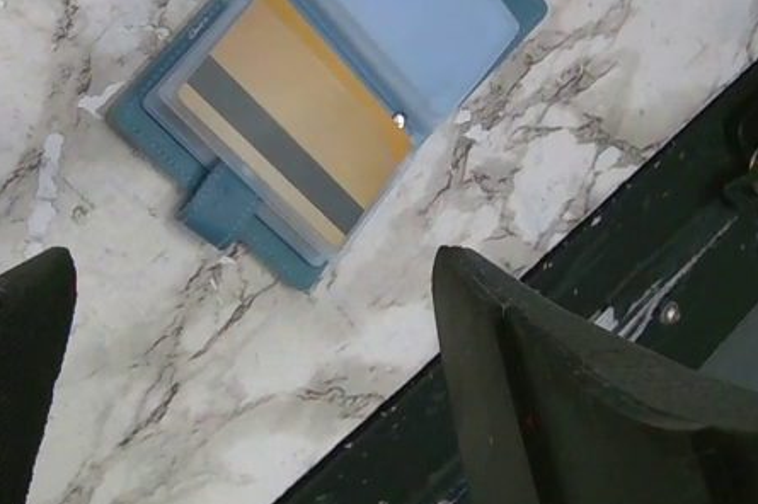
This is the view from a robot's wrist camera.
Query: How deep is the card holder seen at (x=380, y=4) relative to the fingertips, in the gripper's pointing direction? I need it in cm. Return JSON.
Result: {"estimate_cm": 14.5}
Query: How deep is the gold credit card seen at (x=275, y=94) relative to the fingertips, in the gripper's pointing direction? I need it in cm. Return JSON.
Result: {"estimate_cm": 10.7}
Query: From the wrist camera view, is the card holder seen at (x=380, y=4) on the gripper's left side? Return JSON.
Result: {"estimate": false}
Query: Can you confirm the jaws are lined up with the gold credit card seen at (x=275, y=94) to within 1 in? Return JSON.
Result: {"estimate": false}
